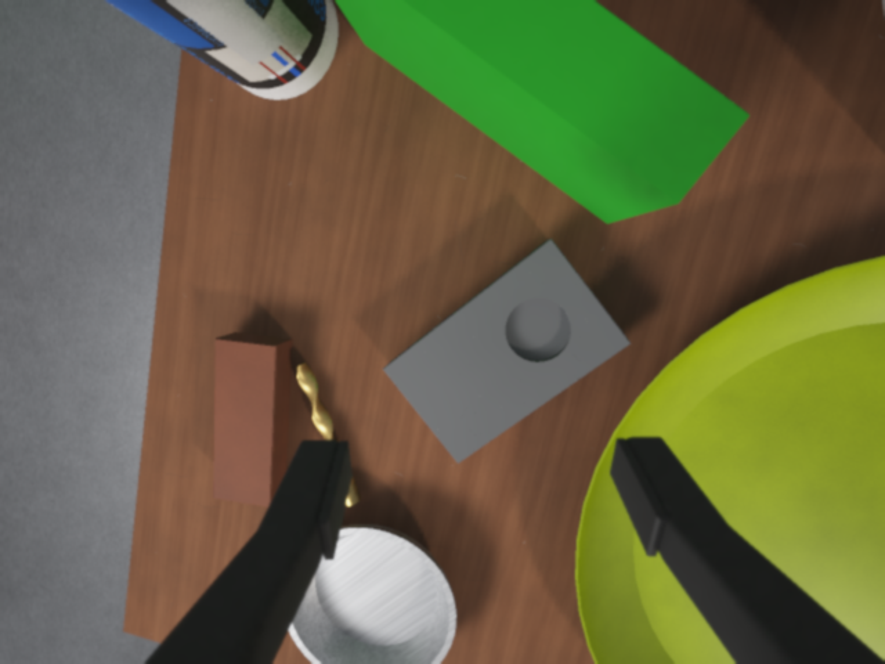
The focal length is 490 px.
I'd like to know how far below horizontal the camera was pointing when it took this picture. About 78°
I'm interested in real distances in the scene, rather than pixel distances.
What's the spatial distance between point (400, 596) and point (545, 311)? About 172 mm
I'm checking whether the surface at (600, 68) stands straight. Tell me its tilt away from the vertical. About 90°
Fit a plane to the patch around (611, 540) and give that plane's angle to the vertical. About 60°
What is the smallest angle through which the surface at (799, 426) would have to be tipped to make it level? About 0°
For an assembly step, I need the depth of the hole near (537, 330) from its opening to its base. About 4 mm
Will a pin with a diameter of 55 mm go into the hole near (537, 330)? No
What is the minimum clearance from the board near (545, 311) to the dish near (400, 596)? About 47 mm
